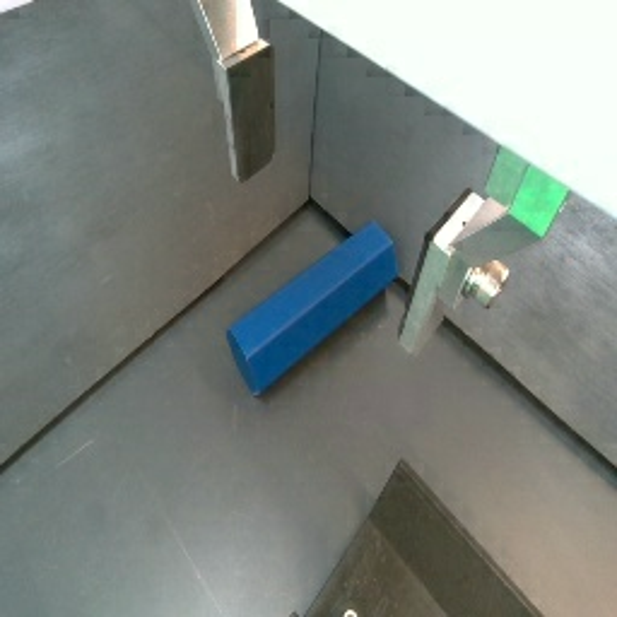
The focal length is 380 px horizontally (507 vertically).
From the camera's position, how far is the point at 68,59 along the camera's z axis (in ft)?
0.947

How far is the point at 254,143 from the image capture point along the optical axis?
0.153 m

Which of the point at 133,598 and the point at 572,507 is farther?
the point at 572,507

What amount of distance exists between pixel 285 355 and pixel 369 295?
0.088 metres

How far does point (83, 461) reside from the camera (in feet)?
0.937

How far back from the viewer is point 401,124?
0.358m

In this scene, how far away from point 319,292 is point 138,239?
15.8 centimetres

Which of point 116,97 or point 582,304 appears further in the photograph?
point 116,97

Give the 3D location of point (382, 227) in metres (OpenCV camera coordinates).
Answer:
(0.078, -0.061, 0.367)

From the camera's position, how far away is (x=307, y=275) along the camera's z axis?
1.023 ft

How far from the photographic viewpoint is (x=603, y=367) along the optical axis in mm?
279

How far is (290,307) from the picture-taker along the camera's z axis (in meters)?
0.297

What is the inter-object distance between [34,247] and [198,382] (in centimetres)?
14.5

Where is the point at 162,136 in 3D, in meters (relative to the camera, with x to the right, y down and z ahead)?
(-0.120, -0.114, 0.326)

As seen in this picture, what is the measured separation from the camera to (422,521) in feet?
0.790

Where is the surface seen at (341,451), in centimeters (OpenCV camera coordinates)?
(3.1, 8.1, 29.0)

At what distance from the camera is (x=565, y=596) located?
246 millimetres

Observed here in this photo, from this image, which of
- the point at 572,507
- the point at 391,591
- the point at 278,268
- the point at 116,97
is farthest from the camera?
the point at 278,268

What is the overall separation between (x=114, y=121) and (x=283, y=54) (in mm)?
174

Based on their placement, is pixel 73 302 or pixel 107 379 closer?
pixel 73 302

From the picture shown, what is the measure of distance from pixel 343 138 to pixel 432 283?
29.9 centimetres

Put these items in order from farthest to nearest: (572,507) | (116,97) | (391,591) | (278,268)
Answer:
(278,268)
(116,97)
(572,507)
(391,591)

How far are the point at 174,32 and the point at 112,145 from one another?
9.5cm
